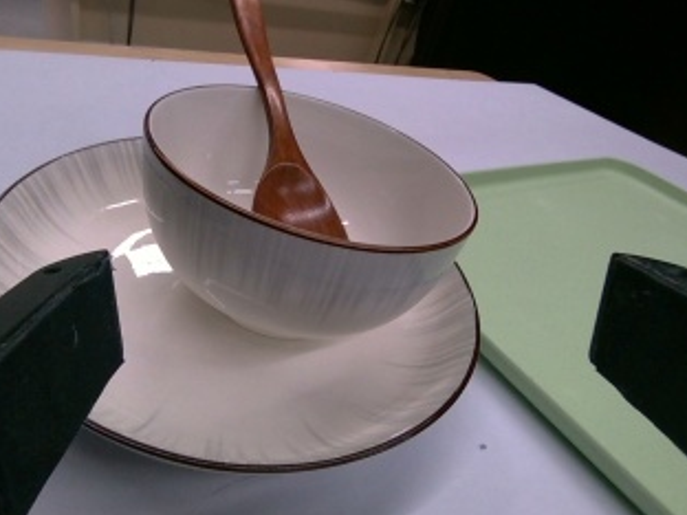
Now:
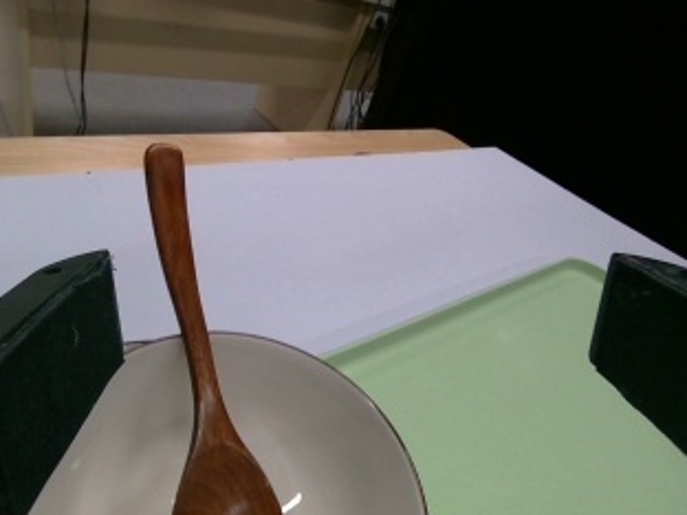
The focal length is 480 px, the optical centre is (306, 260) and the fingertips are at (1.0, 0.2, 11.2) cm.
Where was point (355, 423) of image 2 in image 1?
[415, 166]
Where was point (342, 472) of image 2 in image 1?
[400, 209]
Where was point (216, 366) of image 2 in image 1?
[288, 111]
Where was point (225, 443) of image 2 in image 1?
[295, 165]
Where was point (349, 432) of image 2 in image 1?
[407, 176]
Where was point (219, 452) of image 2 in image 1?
[289, 171]
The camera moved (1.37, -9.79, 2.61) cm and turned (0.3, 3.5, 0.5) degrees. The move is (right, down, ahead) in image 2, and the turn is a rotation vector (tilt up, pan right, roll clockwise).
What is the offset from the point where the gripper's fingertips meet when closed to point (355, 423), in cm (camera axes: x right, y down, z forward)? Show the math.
Same point in image 1: (415, 166)
Lens distortion: small
Without the rotation = (415, 166) rotated by (-0.3, -3.5, -0.5) degrees = (384, 169)
Shift in y = 169 - 423 = -254 px
Pixels from centre = 169 - 260 = -91 px
Depth = (focal length × move down - pixels from centre × move ahead) / shift = (480 × (-9.79) - (-91) × 2.61) / (-254) = (-4699.2 - (-237.51)) / (-254) = -4461.69 / (-254) = 17.6 cm
Right of the camera = (x - centre x) × depth / focal length = (355 - 306) × 17.6 / 480 = 1.8 cm
Down from the camera = (y - centre y) × depth / focal length = (423 - 260) × 17.6 / 480 = 6.0 cm
From the fingertips = (right, down, depth) - fingertips = (1.8, 6.0, 17.6) - (1.0, 0.2, 11.2) = (0.8, 5.8, 6.4) cm
Between the fingers? no
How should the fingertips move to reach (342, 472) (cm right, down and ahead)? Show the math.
Same point in image 1: (400, 209)
Lens distortion: small
Without the rotation = (400, 209) rotated by (-0.3, -3.5, -0.5) degrees = (369, 211)
Shift in y = 211 - 472 = -261 px
Pixels from centre = 211 - 260 = -49 px
Depth = (focal length × move down - pixels from centre × move ahead) / shift = (480 × (-9.79) - (-49) × 2.61) / (-261) = (-4699.2 - (-127.89)) / (-261) = -4571.31 / (-261) = 17.5 cm
Right of the camera = (x - centre x) × depth / focal length = (342 - 306) × 17.5 / 480 = 1.3 cm
Down from the camera = (y - centre y) × depth / focal length = (472 - 260) × 17.5 / 480 = 7.7 cm
From the fingertips = (right, down, depth) - fingertips = (1.3, 7.7, 17.5) - (1.0, 0.2, 11.2) = (0.3, 7.5, 6.3) cm
Between the fingers? no
